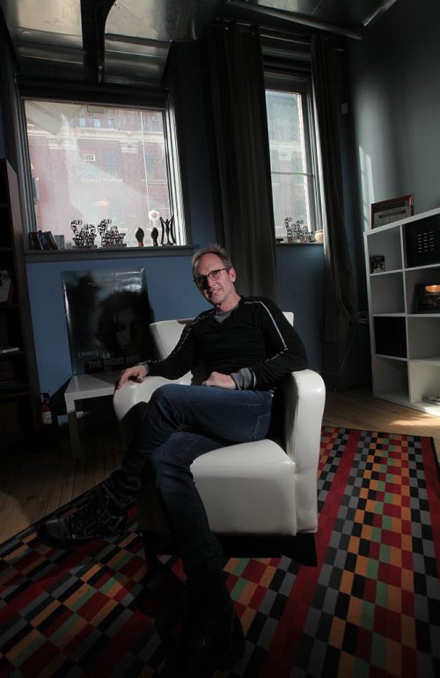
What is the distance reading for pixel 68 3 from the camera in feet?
7.15

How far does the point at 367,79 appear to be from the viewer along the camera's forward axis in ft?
10.3

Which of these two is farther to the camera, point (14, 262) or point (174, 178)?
point (174, 178)

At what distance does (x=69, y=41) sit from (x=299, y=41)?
6.29 feet

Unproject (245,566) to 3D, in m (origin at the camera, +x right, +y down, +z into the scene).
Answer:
(0.09, 0.75, 1.22)

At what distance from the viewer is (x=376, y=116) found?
10.2 feet

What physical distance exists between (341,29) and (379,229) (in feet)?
5.62

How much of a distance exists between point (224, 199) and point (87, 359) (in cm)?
162

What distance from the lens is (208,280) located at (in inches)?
61.9

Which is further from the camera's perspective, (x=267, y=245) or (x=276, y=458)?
(x=267, y=245)

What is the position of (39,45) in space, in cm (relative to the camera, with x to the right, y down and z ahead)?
(-122, -198, 251)

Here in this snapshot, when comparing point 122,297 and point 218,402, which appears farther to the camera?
point 122,297

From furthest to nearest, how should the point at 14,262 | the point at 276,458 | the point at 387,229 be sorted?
1. the point at 387,229
2. the point at 14,262
3. the point at 276,458

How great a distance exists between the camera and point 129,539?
55.6 inches

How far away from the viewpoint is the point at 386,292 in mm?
3029

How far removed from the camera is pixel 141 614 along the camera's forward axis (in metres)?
1.05

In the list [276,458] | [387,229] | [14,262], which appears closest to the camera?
[276,458]

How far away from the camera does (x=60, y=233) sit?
9.53ft

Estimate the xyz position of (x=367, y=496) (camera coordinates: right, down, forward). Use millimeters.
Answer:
(620, 662, 1566)

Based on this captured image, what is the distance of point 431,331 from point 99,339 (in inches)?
95.9

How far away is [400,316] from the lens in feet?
8.87

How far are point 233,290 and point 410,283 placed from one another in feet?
5.43

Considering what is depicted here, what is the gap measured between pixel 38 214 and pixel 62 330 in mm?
947
